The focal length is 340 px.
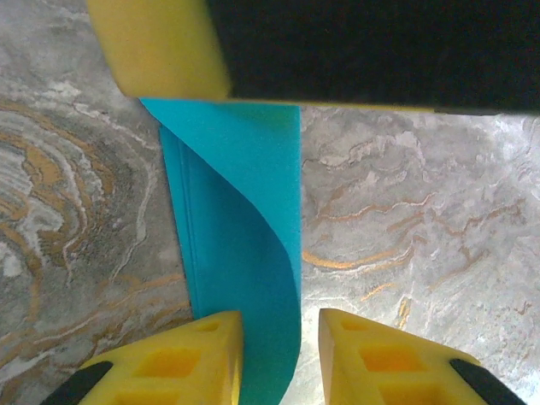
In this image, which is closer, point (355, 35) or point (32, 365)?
point (355, 35)

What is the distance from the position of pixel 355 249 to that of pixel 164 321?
2.67 inches

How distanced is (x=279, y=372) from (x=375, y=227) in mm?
61

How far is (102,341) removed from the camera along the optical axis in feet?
0.263

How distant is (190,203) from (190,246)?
0.012 metres

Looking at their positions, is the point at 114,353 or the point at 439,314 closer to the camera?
the point at 114,353

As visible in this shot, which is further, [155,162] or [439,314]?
[439,314]

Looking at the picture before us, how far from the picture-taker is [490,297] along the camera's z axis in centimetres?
15.3

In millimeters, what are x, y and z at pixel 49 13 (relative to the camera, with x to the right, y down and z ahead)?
(-55, -47, 82)

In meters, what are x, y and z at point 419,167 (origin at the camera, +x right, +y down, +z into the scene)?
(0.063, -0.015, 0.140)

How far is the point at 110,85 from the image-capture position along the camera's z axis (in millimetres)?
87

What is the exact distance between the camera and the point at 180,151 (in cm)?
9.1

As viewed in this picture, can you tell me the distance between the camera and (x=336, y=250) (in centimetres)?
11.5

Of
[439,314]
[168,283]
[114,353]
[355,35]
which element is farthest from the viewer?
[439,314]

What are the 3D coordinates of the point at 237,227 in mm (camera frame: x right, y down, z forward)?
(-9, 7, 95)

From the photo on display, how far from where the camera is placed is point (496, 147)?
170 mm

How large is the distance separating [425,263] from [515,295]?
68 millimetres

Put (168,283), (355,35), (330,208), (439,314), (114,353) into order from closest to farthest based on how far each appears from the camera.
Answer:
(355,35), (114,353), (168,283), (330,208), (439,314)

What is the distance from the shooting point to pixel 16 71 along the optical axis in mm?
78

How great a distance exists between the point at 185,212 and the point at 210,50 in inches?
2.63

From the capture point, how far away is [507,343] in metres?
0.156

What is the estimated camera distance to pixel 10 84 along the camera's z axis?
0.077 metres
